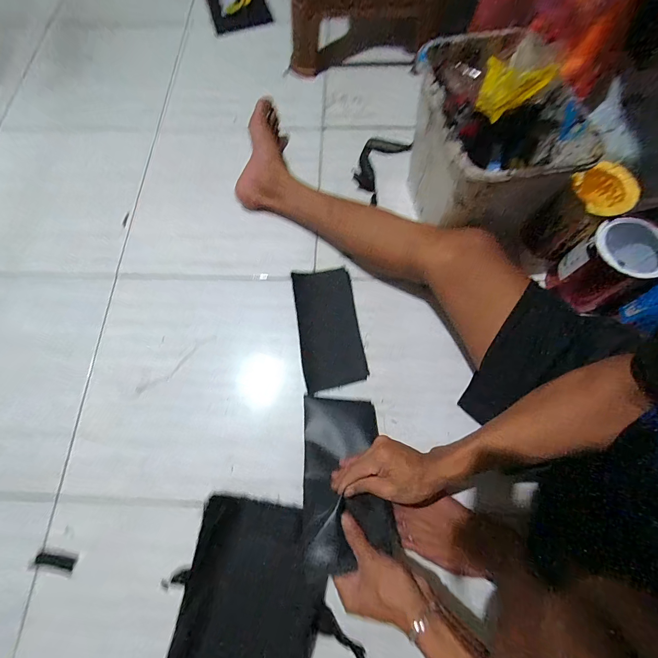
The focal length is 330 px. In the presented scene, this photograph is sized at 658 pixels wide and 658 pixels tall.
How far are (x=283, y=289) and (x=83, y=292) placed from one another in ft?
1.28

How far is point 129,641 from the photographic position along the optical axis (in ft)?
1.49

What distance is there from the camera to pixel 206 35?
85.0 cm

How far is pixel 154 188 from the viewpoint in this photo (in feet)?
2.31

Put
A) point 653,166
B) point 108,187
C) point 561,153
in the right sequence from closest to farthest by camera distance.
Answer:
1. point 561,153
2. point 653,166
3. point 108,187

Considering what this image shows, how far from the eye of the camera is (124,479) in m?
0.52

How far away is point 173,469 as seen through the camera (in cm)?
52.6

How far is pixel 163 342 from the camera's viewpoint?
604 mm

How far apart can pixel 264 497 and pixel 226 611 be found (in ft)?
0.50

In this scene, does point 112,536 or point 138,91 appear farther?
point 138,91

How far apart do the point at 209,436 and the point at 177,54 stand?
93.5cm

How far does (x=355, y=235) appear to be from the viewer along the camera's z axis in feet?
1.93

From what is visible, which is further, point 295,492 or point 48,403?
point 48,403

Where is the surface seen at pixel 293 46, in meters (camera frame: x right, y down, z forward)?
(-0.091, -0.719, 0.826)

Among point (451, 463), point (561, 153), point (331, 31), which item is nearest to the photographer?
point (451, 463)

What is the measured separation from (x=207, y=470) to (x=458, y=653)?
0.40 m

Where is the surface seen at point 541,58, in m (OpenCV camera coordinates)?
(0.316, -0.403, 0.484)

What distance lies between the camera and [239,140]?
29.07 inches

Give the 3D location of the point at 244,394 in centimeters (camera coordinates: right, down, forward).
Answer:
(-14.9, 11.6, 57.5)

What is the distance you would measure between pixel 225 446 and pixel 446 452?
0.35 metres

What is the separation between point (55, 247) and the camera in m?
0.65

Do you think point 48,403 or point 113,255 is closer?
point 48,403

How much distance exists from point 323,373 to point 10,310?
601mm
